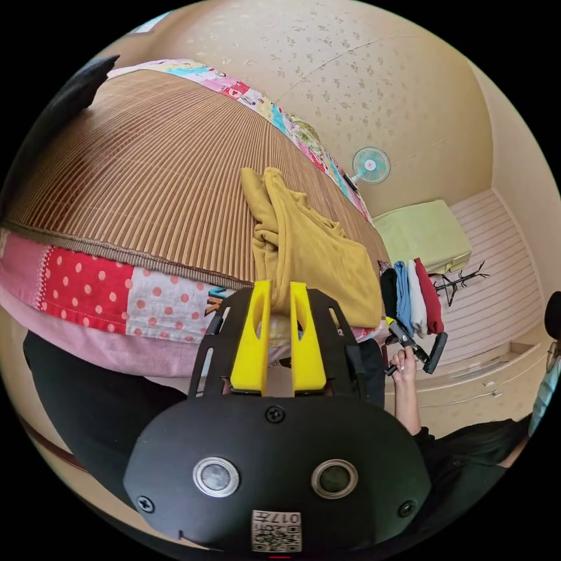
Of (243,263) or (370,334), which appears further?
(370,334)

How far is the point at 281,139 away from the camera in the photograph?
1.592ft

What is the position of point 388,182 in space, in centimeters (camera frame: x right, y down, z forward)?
(116.7, -115.2, 139.7)

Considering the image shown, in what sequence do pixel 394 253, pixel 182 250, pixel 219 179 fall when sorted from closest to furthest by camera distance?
pixel 182 250, pixel 219 179, pixel 394 253

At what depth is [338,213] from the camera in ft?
1.993

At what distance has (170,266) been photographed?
129 millimetres

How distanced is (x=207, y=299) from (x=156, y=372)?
0.104 m

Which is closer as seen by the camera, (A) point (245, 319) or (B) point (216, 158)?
(A) point (245, 319)

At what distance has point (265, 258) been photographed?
216 mm

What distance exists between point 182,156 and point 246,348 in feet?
0.878

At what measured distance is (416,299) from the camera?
56.5 centimetres

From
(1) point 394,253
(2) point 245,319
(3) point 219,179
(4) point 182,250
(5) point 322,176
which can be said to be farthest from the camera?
(1) point 394,253

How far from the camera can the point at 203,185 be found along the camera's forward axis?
182mm

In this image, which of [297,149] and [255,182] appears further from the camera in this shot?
[297,149]

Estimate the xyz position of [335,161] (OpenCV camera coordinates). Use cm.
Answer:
(47.0, -113.2, 121.0)

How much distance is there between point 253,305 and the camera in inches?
3.88

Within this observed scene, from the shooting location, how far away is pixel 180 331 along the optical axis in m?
0.141

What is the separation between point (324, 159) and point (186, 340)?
4.219ft

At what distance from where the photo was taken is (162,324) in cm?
12.8

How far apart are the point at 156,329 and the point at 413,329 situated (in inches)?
32.96

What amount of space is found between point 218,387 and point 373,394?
1.498 feet

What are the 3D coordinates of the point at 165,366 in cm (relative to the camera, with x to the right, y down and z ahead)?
(-12.9, 8.8, 13.9)

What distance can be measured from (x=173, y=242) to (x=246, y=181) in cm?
16.1
